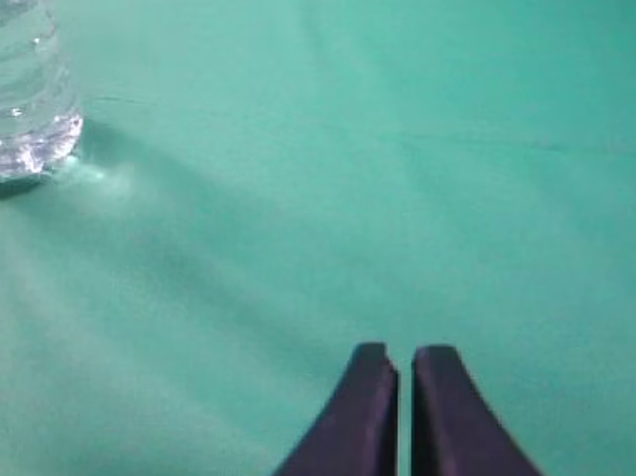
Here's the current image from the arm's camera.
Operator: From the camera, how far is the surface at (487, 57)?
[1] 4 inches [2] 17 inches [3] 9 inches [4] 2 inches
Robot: [2]
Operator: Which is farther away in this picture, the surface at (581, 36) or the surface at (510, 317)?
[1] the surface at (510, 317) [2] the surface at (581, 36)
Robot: [2]
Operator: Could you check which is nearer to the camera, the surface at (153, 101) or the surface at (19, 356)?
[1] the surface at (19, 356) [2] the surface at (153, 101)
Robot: [1]
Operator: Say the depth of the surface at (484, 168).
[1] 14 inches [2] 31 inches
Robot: [1]
